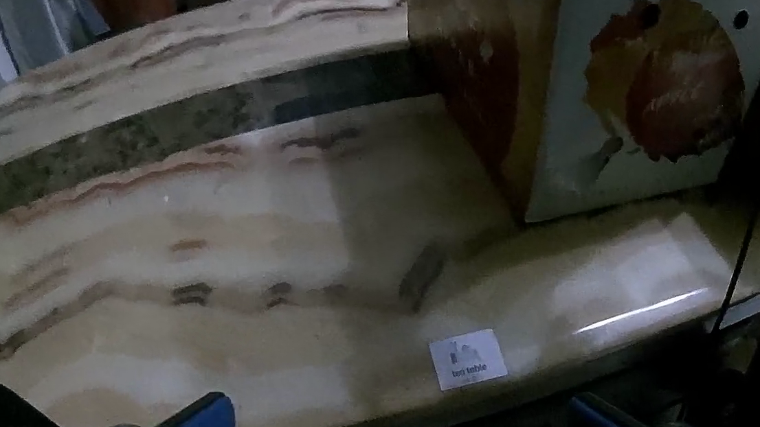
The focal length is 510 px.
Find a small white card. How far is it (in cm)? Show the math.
Location: (467, 358)
Edges: (435, 367), (500, 351)
Span in the image = sqrt((500 - 435)^2 + (367 - 351)^2) = 67 px
Physical span ≈ 4.3 cm
Distance from the camera = focal length * physical span / span in the image = 510 * 4.3 / 67 = 32.7 cm
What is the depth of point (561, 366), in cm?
31.4
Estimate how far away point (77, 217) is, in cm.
40.8
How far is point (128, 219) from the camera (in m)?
0.402
